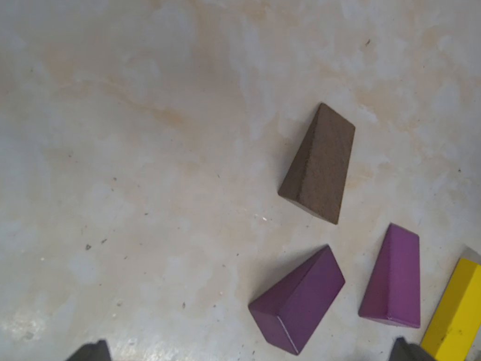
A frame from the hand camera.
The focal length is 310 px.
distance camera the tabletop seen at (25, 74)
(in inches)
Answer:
5.6 inches
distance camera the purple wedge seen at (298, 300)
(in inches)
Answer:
7.1 inches
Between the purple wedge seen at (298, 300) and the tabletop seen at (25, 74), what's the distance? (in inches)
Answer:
6.9 inches
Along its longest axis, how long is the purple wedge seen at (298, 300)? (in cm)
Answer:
6.2 centimeters
